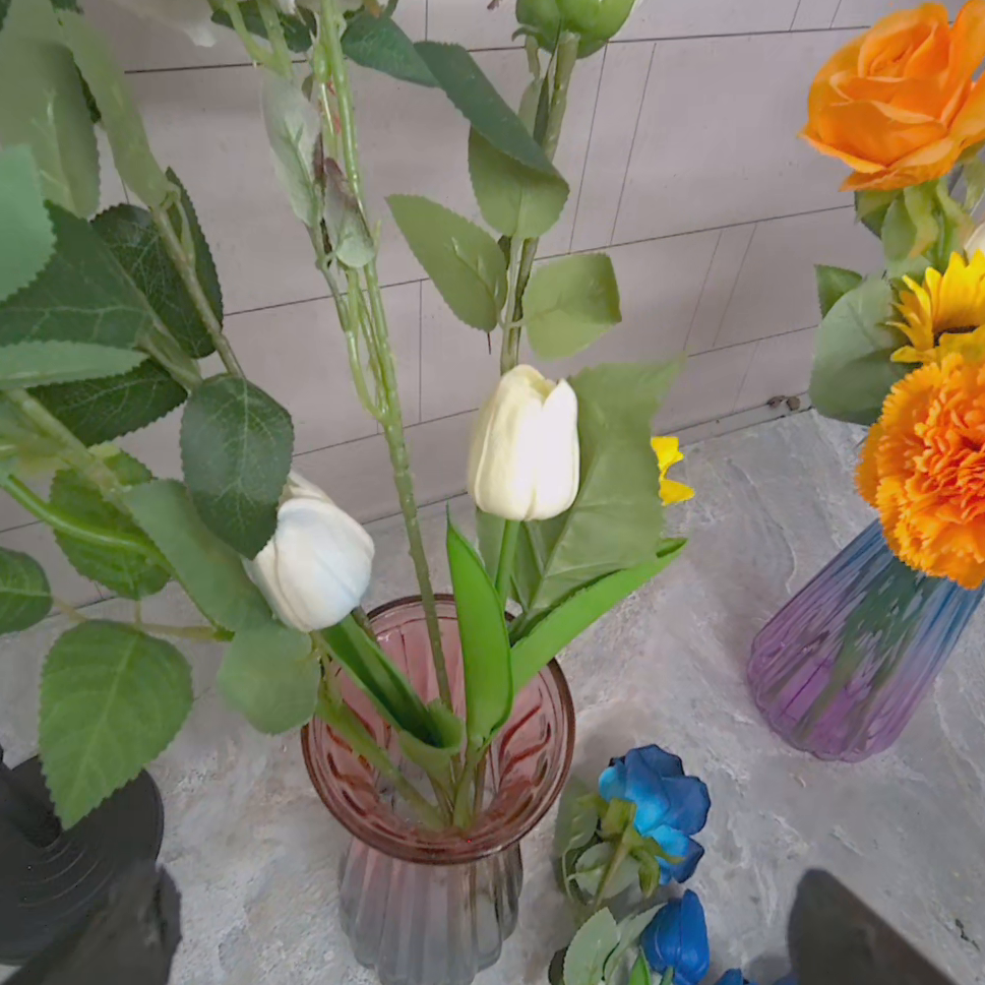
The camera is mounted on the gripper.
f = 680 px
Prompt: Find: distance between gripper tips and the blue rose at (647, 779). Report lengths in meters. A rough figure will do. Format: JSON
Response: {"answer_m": 0.33}

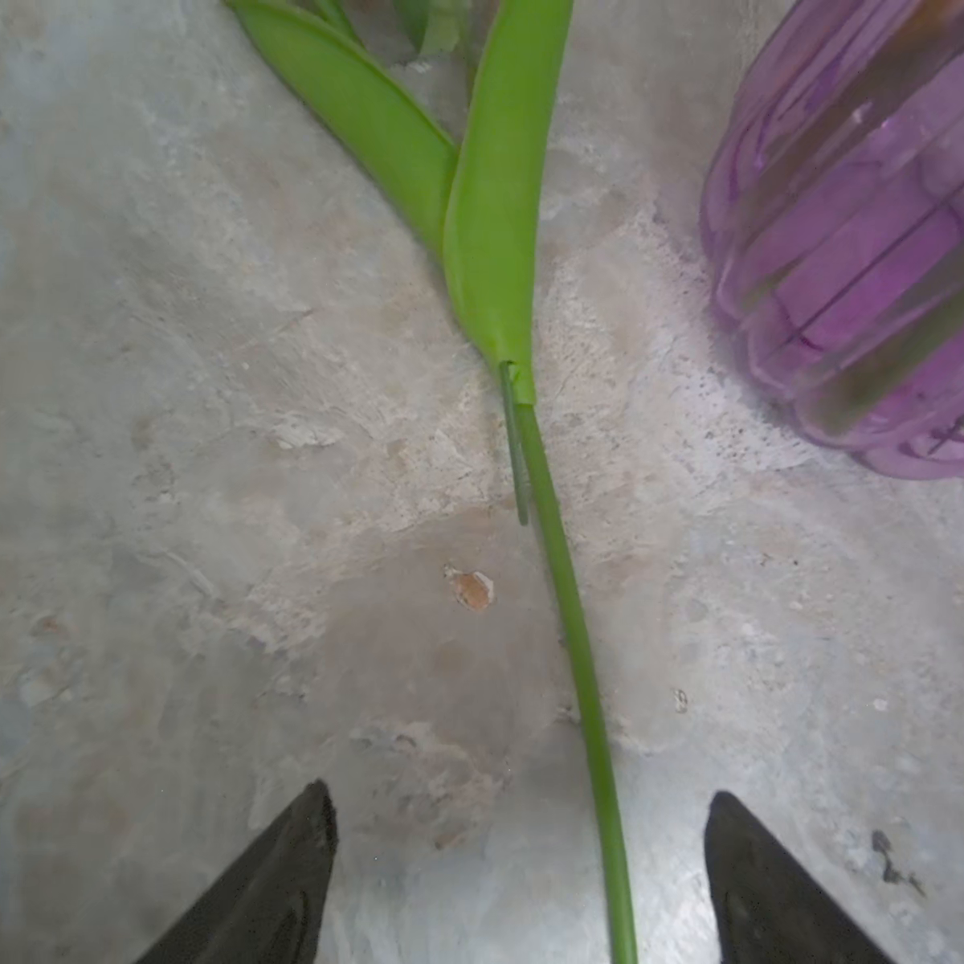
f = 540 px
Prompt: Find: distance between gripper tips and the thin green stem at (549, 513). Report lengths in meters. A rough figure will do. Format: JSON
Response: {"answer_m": 0.05}

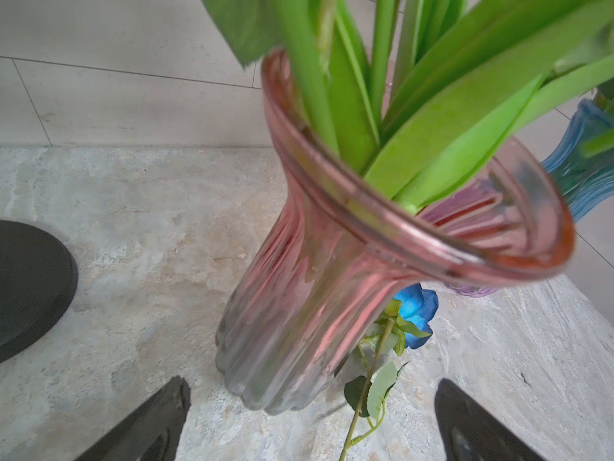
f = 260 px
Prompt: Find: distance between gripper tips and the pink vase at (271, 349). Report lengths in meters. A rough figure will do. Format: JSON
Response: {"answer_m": 0.05}

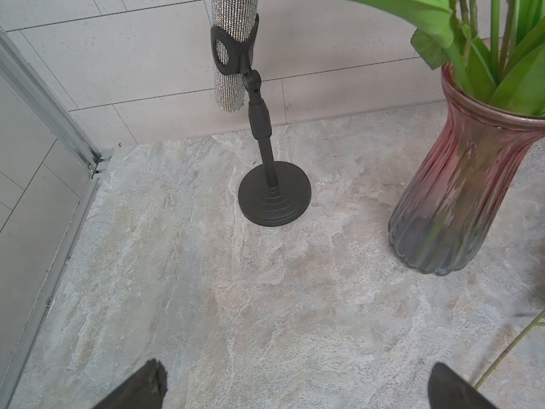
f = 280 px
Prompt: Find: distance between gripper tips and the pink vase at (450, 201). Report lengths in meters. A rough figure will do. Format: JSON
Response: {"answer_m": 0.23}

